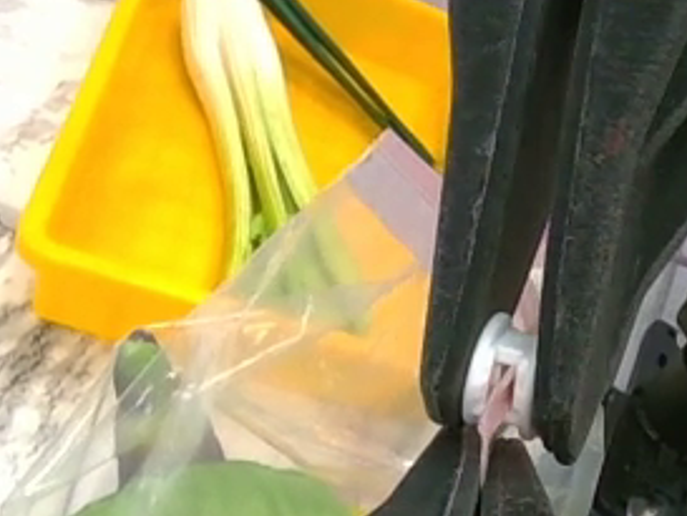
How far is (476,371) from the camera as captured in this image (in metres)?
0.123

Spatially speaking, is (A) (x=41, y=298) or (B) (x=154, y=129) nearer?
(A) (x=41, y=298)

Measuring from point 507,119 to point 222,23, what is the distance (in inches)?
23.33

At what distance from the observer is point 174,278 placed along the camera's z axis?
0.573 meters

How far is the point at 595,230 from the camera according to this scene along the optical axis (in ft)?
0.372

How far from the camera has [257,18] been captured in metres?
0.695

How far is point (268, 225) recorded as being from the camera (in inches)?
23.89

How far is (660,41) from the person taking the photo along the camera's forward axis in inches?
4.25

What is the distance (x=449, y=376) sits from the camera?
124 millimetres

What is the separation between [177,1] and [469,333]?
0.635 meters

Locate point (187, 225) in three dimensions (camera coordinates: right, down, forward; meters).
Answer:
(-0.089, -0.018, 0.607)

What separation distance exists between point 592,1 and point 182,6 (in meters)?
0.620

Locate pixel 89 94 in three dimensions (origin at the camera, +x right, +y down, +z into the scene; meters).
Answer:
(-0.131, -0.085, 0.558)

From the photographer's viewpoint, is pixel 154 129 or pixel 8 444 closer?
pixel 8 444

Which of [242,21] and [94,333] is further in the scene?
[242,21]

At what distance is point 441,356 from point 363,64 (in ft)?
2.263

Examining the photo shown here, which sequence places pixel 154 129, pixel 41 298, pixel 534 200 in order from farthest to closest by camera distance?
pixel 154 129 > pixel 41 298 > pixel 534 200

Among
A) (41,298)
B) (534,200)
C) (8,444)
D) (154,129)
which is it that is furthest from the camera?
(154,129)

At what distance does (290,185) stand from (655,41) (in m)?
0.520

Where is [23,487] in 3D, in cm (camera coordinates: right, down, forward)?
(-13.7, 10.0, 45.1)

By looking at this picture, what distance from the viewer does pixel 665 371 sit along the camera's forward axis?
607mm

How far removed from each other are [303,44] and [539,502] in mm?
654

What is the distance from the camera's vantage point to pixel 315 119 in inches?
28.45
